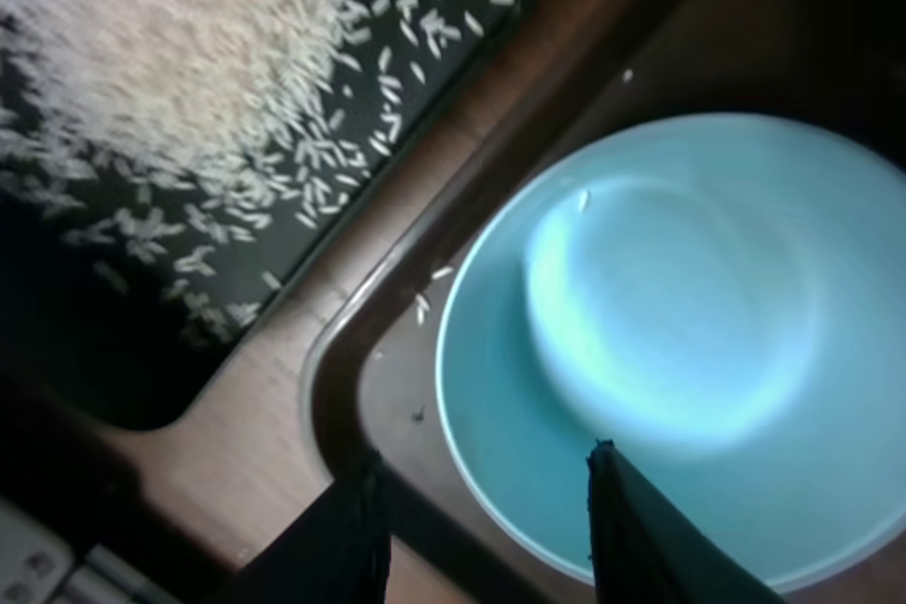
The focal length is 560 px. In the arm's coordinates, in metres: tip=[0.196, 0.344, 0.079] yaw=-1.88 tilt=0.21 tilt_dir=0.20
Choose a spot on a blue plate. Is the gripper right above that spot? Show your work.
Blue plate: at (716, 311)
Where the gripper would land: (503, 350)
Error right in the image ≈ 0.064 m
Error up in the image ≈ 0.011 m
Image right, in the arm's axes = (cos(yaw), sin(yaw)) = (cos(-1.88), sin(-1.88)) = (-0.304, -0.953)
Image up, in the arm's axes = (-sin(yaw), cos(yaw)) = (0.953, -0.304)
Move = error right × image right + error up × image up = 0.064 × (-0.304, -0.953) + 0.011 × (0.953, -0.304) = (-0.009, -0.064) m
Goal = tip + move = (0.196, 0.344) + (-0.009, -0.064) = (0.187, 0.280) m
Distance to move = √((-0.009)² + (-0.064)²) = 0.065 m
Lined up (within 0.02 m)? 0.065 ≥ 0.02, so no
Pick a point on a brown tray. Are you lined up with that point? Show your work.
Brown tray: at (834, 57)
Where the gripper would land: (503, 350)
Error right in the image ≈ 0.086 m
Error up in the image ≈ 0.083 m
Image right, in the arm's axes = (cos(yaw), sin(yaw)) = (cos(-1.88), sin(-1.88)) = (-0.304, -0.953)
Image up, in the arm's axes = (-sin(yaw), cos(yaw)) = (0.953, -0.304)
Move = error right × image right + error up × image up = 0.086 × (-0.304, -0.953) + 0.083 × (0.953, -0.304) = (0.053, -0.107) m
Goal = tip + move = (0.196, 0.344) + (0.053, -0.107) = (0.249, 0.237) m
Distance to move = √(0.053² + (-0.107)²) = 0.119 m
Lined up (within 0.02 m)? 0.119 ≥ 0.02, so no
